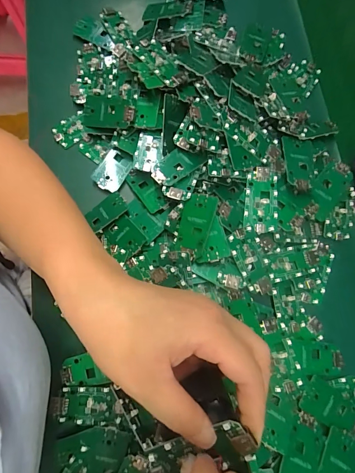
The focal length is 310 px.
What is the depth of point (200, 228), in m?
0.292
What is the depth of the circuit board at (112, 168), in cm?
33.5
